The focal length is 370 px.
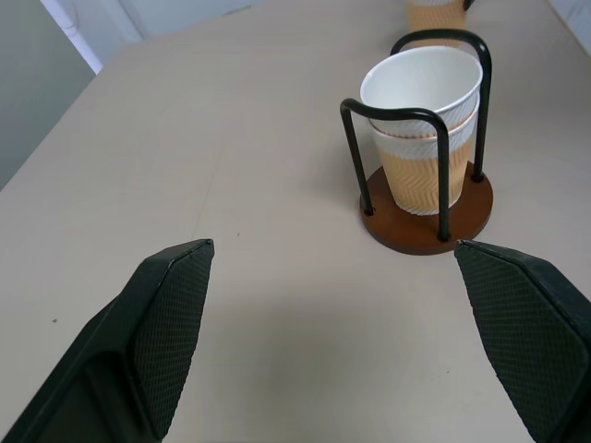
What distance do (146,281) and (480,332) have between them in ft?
0.266

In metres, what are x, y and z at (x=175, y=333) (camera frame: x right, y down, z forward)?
(-0.025, 0.023, 0.076)

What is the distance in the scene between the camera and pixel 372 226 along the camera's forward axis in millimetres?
297

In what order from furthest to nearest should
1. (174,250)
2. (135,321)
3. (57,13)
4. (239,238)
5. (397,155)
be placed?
(57,13), (239,238), (397,155), (174,250), (135,321)

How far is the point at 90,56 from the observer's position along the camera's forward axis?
921mm

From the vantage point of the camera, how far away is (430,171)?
239 millimetres

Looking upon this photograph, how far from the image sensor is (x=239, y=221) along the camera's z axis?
0.356 m

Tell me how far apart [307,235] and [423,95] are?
14.4 cm

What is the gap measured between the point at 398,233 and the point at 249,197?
0.514 feet

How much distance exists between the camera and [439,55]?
0.237 m

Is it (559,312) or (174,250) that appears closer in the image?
(559,312)

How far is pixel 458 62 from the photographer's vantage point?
22.8 cm

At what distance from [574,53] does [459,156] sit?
24.6cm

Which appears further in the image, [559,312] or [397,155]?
[397,155]

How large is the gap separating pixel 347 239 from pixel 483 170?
131mm

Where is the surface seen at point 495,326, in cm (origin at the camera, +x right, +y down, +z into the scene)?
(4.7, 2.4, 8.5)

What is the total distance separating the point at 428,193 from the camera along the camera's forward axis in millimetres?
260

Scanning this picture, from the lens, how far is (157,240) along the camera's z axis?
0.375 m

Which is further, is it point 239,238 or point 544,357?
point 239,238

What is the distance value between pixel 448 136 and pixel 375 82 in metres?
0.073

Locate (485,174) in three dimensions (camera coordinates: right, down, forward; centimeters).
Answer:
(15.4, -3.9, 29.3)

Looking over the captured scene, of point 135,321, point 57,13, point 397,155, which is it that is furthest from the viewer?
point 57,13

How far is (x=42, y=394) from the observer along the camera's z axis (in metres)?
0.053
